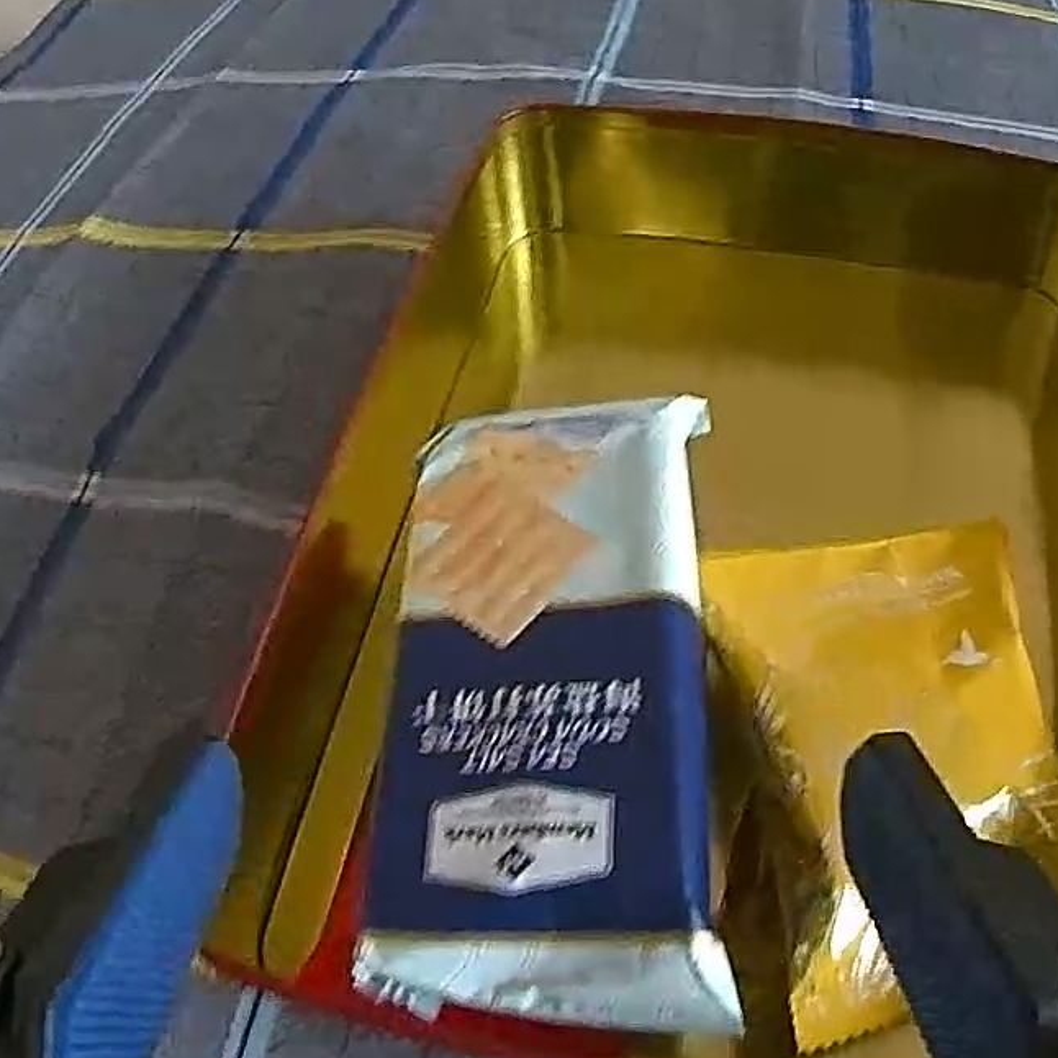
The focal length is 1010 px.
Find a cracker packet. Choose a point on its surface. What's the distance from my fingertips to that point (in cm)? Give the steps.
Where the fingertips would meet: at (538, 745), depth: about 13.1 cm
Cracker packet: at (539, 873), depth: about 14.3 cm
Forward = object depth - fingertip depth = 14.3 - 13.1 = 1.2 cm
Right of the fingertips: about 0.0 cm
Down from the fingertips: about 2.4 cm
Total distance = sqrt(forward^2 + right^2 + down^2) = sqrt(1.2^2 + 0.0^2 + 2.4^2) = 2.7 cm
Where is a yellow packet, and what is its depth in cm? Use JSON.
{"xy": [839, 644], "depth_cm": 17.4}
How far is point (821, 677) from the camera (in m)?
0.170
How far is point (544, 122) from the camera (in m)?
0.272
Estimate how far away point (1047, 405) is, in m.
0.253
